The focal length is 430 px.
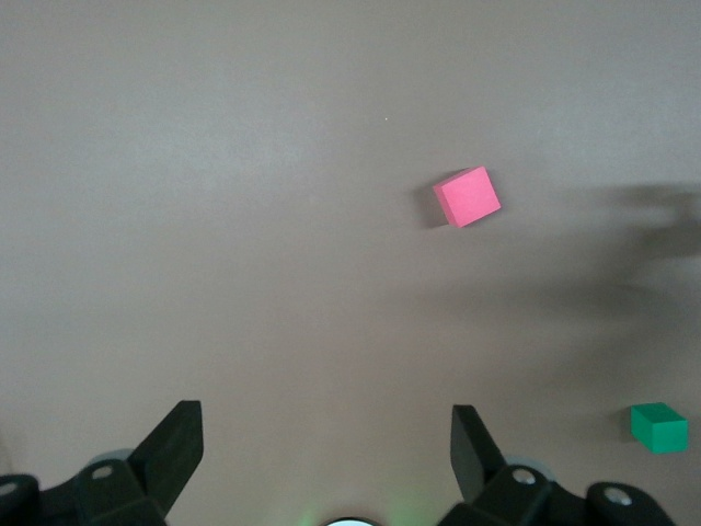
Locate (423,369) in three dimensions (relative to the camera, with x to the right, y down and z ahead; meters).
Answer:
(0.106, 0.156, 0.649)

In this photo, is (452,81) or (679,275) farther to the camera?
(679,275)

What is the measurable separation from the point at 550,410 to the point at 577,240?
26.7cm

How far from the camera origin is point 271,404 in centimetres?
66.4

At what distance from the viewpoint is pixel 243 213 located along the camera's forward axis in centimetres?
60.8

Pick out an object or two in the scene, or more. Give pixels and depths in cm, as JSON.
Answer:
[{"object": "red cube", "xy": [467, 197], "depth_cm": 54.1}, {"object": "green cube", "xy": [658, 427], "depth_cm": 60.7}]

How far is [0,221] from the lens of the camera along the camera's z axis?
2.021ft

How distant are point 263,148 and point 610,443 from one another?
0.70 m

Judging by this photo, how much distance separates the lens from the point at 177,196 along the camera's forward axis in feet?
1.99

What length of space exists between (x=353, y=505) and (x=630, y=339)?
0.51m

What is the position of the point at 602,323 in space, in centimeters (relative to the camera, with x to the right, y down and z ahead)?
(37.3, 8.4, 63.1)

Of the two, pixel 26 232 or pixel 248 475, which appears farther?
pixel 248 475

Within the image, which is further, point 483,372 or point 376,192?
point 483,372

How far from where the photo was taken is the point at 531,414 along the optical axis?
0.66 meters

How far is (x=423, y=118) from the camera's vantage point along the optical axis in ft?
1.90

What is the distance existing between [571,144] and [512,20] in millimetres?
183

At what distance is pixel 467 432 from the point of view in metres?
0.13

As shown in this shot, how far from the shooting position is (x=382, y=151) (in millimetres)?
589
